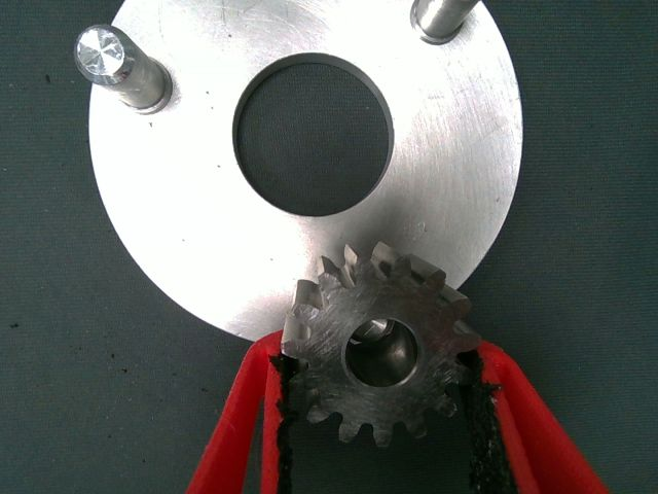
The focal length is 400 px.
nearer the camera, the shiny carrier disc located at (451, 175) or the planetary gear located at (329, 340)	the planetary gear
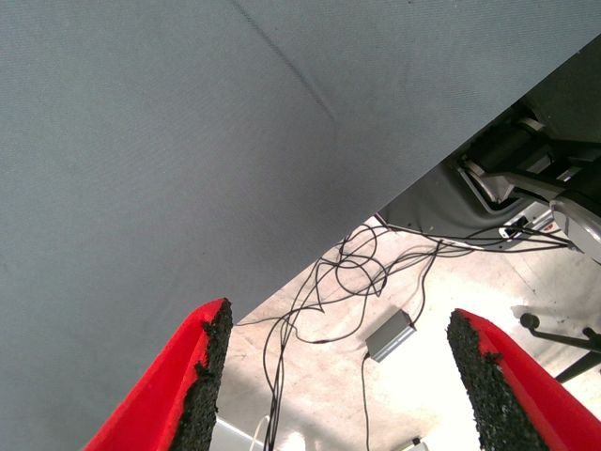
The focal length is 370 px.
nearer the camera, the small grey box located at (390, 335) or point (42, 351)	point (42, 351)
